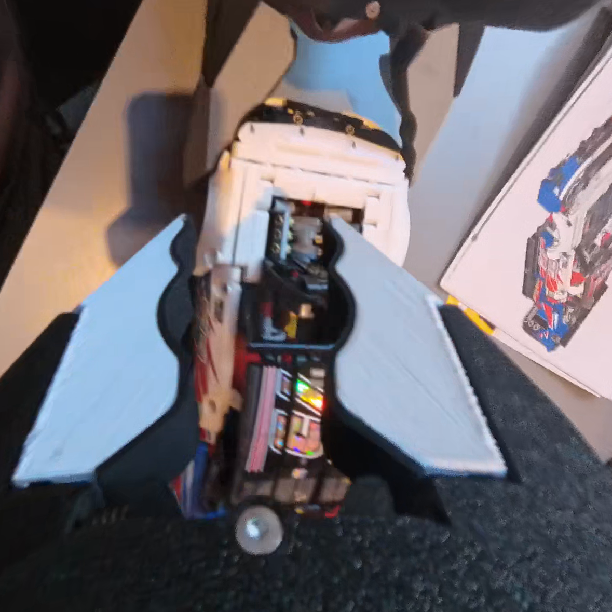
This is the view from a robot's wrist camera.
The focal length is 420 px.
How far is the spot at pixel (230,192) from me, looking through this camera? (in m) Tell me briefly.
Along the camera's viewing axis, the spot at pixel (230,192) is 0.208 metres out.
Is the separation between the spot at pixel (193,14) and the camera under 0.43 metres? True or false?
true
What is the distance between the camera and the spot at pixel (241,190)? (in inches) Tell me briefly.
Relative to the camera, the spot at pixel (241,190) sits at a depth of 8.3 inches.
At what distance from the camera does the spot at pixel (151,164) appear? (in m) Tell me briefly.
The z-distance from the camera to the spot at pixel (151,164) is 0.234 metres.
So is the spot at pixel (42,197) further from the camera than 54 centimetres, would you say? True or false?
false
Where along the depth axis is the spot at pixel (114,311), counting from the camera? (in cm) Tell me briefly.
Looking through the camera, the spot at pixel (114,311) is about 8.9 centimetres away.
